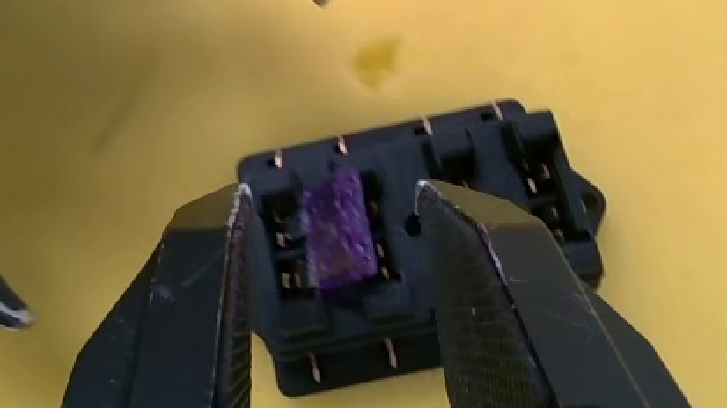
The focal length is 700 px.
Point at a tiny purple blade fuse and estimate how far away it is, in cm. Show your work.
Location: (335, 218)
Opposite edges: (326, 181), (345, 285)
Span in pixels = sqrt((345 - 326)^2 + (285 - 181)^2) = 106 px
True span ≈ 2.1 cm
Depth = focal length * true span / span in pixels = 700 * 2.1 / 106 = 13.9 cm
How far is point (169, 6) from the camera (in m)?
0.174
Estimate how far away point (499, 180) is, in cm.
14.0
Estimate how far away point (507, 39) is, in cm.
16.7
